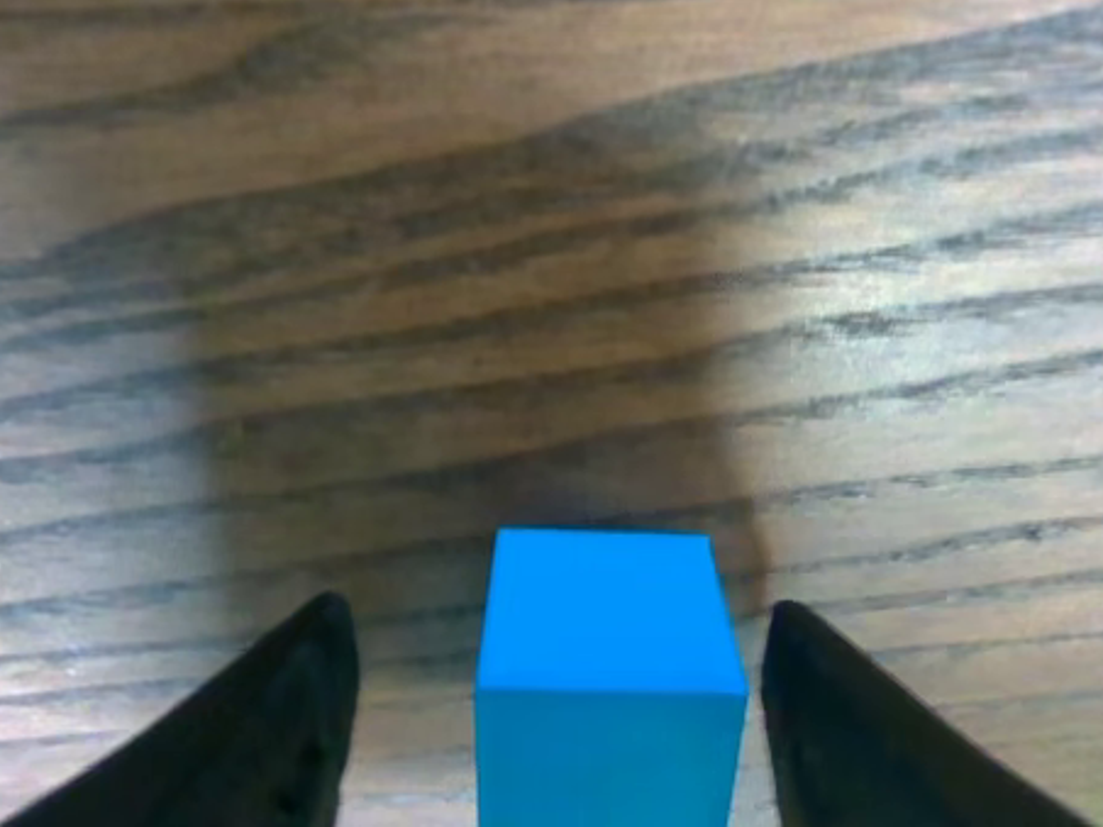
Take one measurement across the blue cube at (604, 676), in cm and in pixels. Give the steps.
Real span ~ 2.5 cm
Endpoints: (477, 676), (745, 676)
Span in the image = 745 - 477 = 268 px
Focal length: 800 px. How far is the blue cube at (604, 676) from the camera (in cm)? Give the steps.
Distance from the camera = focal length * real span / span in the image = 800 * 2.5 / 268 = 7.5 cm
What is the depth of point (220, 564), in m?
0.099
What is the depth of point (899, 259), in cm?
8.3
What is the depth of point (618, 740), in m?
0.074
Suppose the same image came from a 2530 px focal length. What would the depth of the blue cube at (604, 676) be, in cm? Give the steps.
Distance from the camera = focal length * real span / span in the image = 2530 * 2.5 / 268 = 23.6 cm
